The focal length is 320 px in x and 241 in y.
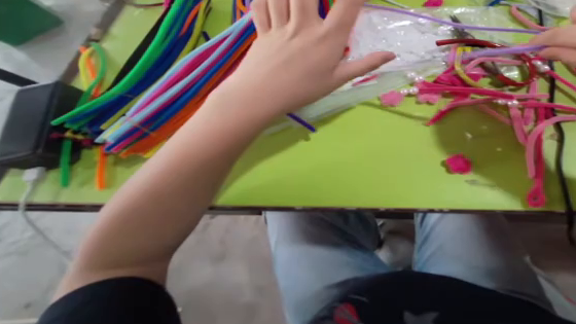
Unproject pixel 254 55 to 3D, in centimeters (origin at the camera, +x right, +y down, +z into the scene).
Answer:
(-2.7, -10.6, 24.2)

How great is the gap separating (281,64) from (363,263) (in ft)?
1.709

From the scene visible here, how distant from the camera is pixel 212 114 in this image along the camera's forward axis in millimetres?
244

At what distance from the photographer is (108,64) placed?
0.507 m

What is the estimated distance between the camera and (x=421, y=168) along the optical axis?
311 mm

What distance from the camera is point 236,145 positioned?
25.4 cm

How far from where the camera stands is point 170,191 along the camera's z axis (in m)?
0.268

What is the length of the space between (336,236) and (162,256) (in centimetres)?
37.5

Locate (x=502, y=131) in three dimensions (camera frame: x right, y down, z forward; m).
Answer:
(0.220, -0.036, 0.295)

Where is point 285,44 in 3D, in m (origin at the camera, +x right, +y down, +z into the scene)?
(-0.004, -0.110, 0.222)

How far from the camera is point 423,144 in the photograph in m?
0.318

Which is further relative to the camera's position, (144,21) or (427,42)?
(144,21)

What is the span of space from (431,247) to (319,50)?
0.499 metres

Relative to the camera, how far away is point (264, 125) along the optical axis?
0.820 ft

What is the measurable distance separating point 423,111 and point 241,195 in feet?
0.730

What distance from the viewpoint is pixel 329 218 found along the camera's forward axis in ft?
2.178

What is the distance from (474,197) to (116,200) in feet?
0.972

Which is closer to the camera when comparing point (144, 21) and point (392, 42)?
point (392, 42)

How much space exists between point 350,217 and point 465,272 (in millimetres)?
319

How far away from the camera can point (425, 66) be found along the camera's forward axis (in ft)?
1.109
